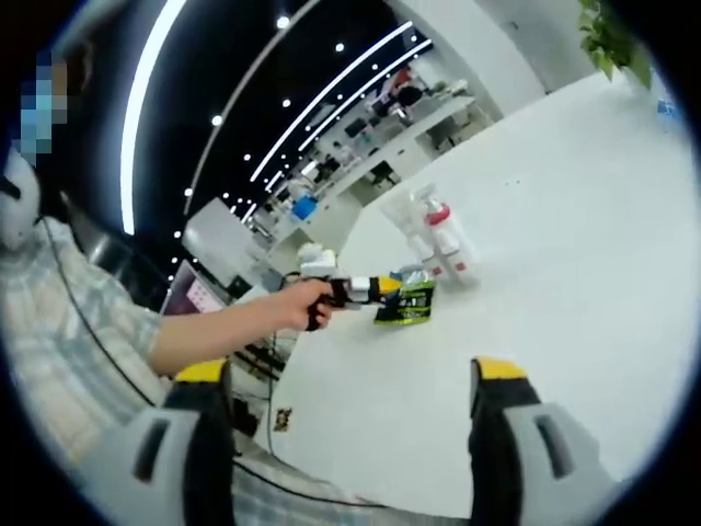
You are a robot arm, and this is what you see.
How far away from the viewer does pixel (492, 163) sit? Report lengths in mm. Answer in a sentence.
Measured from the camera, pixel (492, 163) is 551 mm away.
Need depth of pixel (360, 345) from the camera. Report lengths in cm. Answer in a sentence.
The range from the camera to pixel (360, 345) is 44.7 cm.
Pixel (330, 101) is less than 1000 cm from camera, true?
Yes
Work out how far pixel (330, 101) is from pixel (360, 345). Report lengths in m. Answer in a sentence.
The distance separating pixel (330, 101) and pixel (360, 345) is roughly 6.123 m.
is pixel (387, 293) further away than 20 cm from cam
Yes
